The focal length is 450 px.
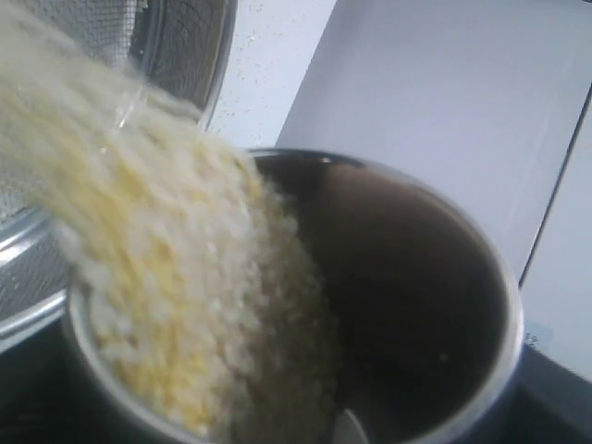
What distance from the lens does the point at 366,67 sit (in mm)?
962

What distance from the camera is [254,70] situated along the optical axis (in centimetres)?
39.2

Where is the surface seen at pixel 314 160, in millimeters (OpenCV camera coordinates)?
(5, -11, 117)

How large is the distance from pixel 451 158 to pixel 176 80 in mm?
748

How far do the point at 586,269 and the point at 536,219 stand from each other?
0.116 m

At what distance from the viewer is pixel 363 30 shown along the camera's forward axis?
97.9 cm

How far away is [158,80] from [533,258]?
31.28 inches

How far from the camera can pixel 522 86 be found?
0.882 m

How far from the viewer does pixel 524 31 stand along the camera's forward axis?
900 millimetres

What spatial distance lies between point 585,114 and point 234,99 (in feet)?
2.473

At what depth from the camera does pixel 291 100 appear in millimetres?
494

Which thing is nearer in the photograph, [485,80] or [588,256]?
[588,256]

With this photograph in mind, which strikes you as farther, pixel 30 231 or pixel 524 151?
pixel 524 151

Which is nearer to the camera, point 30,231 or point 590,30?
point 30,231

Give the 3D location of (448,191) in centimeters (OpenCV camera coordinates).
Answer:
(29.3, -2.1, 87.7)

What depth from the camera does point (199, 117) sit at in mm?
230

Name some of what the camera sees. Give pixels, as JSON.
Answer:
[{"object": "small steel cup", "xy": [416, 278]}]

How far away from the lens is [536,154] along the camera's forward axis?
2.805ft
